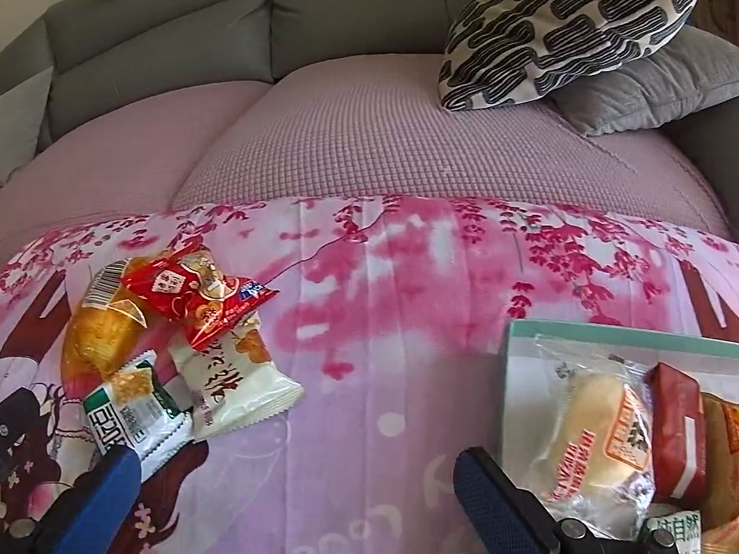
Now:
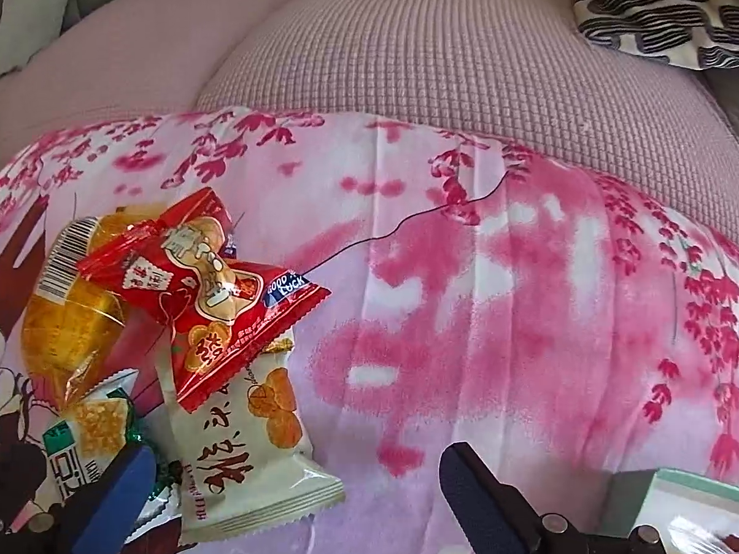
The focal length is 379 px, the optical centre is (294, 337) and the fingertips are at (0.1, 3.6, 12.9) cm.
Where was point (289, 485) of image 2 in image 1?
[269, 386]
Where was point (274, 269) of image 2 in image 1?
[244, 278]
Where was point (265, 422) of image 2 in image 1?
[247, 354]
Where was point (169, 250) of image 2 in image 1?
[183, 263]
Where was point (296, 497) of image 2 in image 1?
[275, 394]
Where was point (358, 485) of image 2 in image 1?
[313, 390]
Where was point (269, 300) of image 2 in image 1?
[243, 295]
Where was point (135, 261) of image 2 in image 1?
[162, 272]
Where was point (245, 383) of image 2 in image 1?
[232, 339]
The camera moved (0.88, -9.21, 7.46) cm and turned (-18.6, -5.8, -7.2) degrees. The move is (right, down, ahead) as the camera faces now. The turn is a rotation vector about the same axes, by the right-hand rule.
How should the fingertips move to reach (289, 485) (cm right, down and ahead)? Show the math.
Same point in image 1: (269, 386)
Lens distortion: small
Corrected for the turn = (269, 386) rotated by (18.6, 5.8, 7.2) degrees = (309, 261)
Disparity in y = 261 - 485 = -224 px
Pixels from centre = 261 - 337 = -76 px
Depth = (focal length * move down - pixels from centre * move ahead) / disparity = (379 * (-9.21) - (-76) * 7.46) / (-224) = (-3490.59 - (-566.96)) / (-224) = -2923.63 / (-224) = 13.1 cm
Right of the camera: about -0.2 cm
Down from the camera: about 5.4 cm
From the fingertips = (right, down, depth) - fingertips = (-0.2, 5.4, 13.1) - (0.1, 3.6, 12.9) = (-0.3, 1.8, 0.2) cm
Between the fingers? maybe
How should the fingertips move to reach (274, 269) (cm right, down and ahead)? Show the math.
Same point in image 1: (244, 278)
Lens distortion: small
Corrected for the turn = (244, 278) rotated by (18.6, 5.8, 7.2) degrees = (296, 137)
Disparity in y = 137 - 269 = -132 px
Pixels from centre = 137 - 337 = -200 px
Depth = (focal length * move down - pixels from centre * move ahead) / disparity = (379 * (-9.21) - (-200) * 7.46) / (-132) = (-3490.59 - (-1492)) / (-132) = -1998.59 / (-132) = 15.1 cm
Right of the camera = (x - centre x) * depth / focal length = (274 - 294) * 15.1 / 379 = -0.8 cm
Down from the camera = (y - centre y) * depth / focal length = (269 - 337) * 15.1 / 379 = -2.7 cm
From the fingertips = (right, down, depth) - fingertips = (-0.8, -2.7, 15.1) - (0.1, 3.6, 12.9) = (-0.9, -6.3, 2.2) cm
Between the fingers? no
